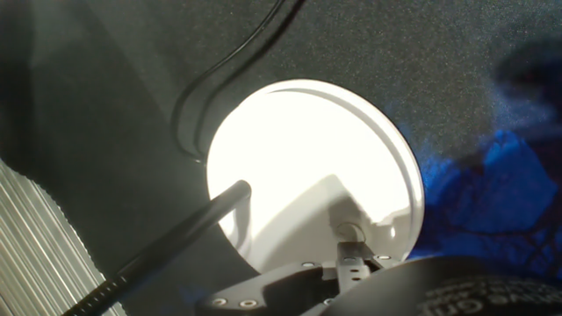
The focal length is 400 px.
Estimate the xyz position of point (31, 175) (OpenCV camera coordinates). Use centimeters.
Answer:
(-26.9, 1.6, 42.0)

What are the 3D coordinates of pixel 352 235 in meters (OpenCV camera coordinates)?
(0.038, 0.044, 0.230)

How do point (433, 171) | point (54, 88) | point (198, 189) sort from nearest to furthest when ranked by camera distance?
point (433, 171), point (198, 189), point (54, 88)

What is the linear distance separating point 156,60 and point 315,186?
0.15m

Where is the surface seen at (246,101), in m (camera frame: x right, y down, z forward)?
(-0.026, -0.037, 0.253)

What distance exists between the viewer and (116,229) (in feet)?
1.26

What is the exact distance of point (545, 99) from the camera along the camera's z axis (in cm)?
18.5

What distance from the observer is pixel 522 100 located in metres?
0.19

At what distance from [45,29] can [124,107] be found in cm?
9.8

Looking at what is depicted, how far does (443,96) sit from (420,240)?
87mm

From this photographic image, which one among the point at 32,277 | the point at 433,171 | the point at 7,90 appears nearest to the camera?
the point at 433,171

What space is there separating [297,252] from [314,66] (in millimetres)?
116

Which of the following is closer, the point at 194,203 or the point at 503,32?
the point at 503,32

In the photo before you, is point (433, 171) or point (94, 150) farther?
point (94, 150)

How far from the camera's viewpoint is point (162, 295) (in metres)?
0.39

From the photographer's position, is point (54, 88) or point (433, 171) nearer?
point (433, 171)

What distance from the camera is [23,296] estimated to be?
1.807 feet

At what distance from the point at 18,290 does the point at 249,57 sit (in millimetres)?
523

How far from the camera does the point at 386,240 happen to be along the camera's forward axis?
0.22 m

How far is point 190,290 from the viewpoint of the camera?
362 mm

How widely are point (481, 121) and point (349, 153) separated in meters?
0.07

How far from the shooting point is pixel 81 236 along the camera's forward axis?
41.8 cm

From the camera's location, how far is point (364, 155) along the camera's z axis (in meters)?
0.21
